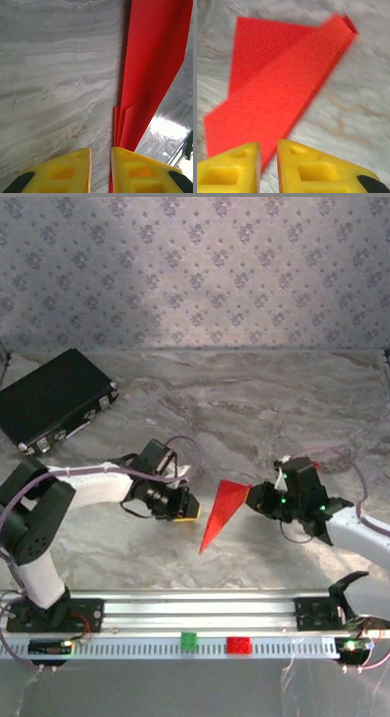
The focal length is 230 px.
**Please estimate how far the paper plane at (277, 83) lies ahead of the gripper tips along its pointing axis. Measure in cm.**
5.9 centimetres.

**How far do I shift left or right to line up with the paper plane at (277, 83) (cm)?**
Right: 0.6 centimetres.

